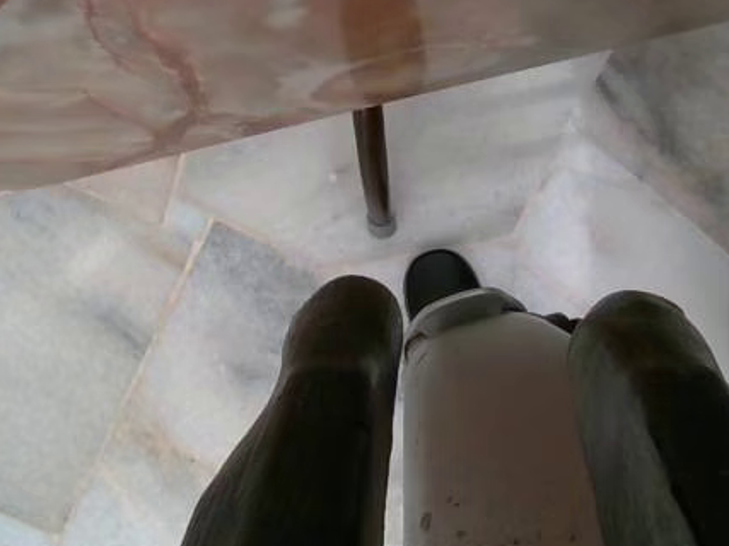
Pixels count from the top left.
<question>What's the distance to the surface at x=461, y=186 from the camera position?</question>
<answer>Roughly 62.5 centimetres from the viewpoint.</answer>
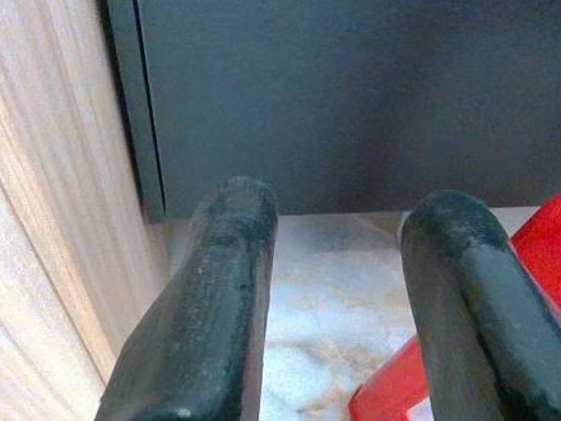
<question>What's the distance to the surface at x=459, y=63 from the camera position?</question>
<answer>Roughly 40.9 centimetres from the viewpoint.</answer>
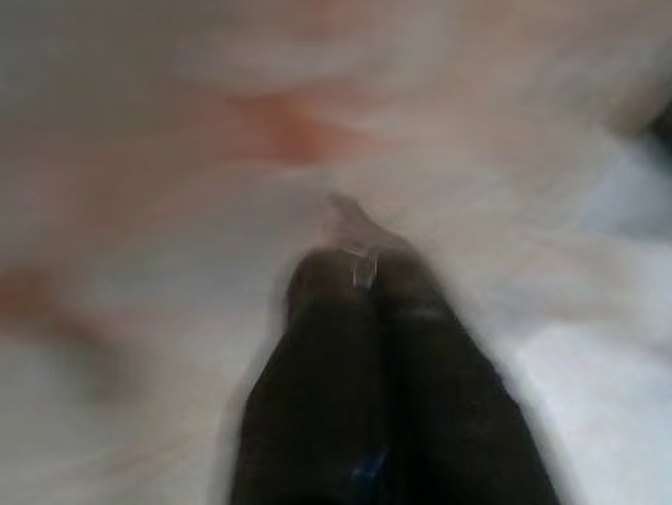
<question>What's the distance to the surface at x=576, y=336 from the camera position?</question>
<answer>Roughly 81.4 centimetres from the viewpoint.</answer>
